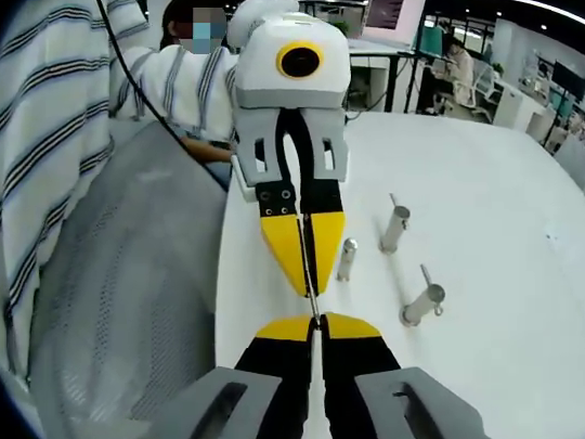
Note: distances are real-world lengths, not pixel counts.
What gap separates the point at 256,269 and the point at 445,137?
21.38 inches

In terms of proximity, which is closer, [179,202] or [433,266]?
[433,266]

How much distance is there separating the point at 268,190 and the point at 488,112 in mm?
3741

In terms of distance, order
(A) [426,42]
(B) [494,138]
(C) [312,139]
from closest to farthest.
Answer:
(C) [312,139] < (B) [494,138] < (A) [426,42]

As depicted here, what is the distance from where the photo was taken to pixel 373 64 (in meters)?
1.53

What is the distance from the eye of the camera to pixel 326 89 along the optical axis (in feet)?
0.43

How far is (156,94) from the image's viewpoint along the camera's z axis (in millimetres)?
210

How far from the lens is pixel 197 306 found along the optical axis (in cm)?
24.2

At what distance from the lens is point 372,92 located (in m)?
1.98

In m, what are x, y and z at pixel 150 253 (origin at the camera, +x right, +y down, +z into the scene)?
(-0.158, 0.037, 0.217)

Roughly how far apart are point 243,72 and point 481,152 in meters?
0.60

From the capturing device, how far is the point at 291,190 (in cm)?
13.4

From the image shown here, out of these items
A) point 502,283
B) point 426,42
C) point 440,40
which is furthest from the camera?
point 426,42

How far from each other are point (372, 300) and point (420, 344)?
0.243 feet

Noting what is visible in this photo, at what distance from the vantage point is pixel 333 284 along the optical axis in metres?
0.24

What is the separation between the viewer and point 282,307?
230 mm

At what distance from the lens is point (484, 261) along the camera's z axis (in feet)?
0.77

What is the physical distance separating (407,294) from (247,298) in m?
0.18

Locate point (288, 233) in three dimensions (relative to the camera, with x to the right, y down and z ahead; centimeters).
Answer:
(-0.2, 0.8, 12.7)

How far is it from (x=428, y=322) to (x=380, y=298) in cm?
6.3

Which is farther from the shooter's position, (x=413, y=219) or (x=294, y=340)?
(x=413, y=219)

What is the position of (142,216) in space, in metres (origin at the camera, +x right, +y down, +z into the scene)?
(-0.168, -0.003, 0.218)
